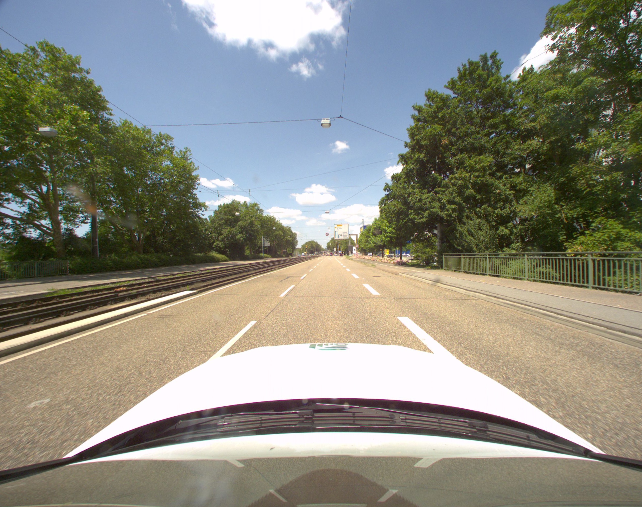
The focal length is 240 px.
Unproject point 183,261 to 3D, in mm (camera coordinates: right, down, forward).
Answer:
(-21364, 1409, 36254)

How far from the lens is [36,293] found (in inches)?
369

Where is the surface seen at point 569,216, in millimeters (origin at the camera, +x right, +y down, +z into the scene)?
(12742, -1809, 12563)

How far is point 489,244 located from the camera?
45.3 feet

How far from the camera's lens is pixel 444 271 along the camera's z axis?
15325 mm

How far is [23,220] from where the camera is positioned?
62.5ft

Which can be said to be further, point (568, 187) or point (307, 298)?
point (568, 187)

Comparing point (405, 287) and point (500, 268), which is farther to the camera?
point (500, 268)

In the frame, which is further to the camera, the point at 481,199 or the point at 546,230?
the point at 481,199

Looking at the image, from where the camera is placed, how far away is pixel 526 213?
13548 mm

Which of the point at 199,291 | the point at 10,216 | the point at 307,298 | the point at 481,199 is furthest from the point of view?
the point at 10,216

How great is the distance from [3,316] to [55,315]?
912 mm

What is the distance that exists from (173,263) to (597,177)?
1592 inches

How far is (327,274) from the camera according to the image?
15854 millimetres

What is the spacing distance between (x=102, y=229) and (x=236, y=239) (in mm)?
24470

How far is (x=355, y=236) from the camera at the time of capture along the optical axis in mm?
55785

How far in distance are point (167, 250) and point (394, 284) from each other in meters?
36.6

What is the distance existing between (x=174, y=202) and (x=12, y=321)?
2946cm

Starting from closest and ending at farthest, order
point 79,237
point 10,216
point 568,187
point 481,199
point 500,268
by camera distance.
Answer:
point 500,268 < point 568,187 < point 481,199 < point 10,216 < point 79,237

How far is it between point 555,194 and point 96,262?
3453 centimetres

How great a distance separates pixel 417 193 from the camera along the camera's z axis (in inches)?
688

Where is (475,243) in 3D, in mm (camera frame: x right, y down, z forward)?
(8972, -480, 14358)

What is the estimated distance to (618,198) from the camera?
9897mm
